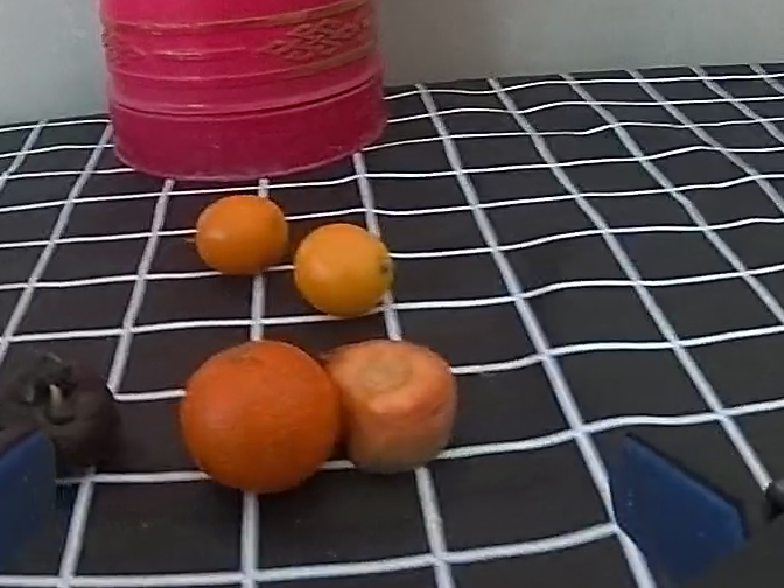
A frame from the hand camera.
Q1. Assuming the lens faces north, is the larger orange seen at (260, 415) east or west of the carrot stub?
A: east B: west
A1. B

Q2. If the carrot stub were moved to the other side of the larger orange seen at (260, 415), which way would it travel in the picture, right or left?
A: left B: right
A2. A

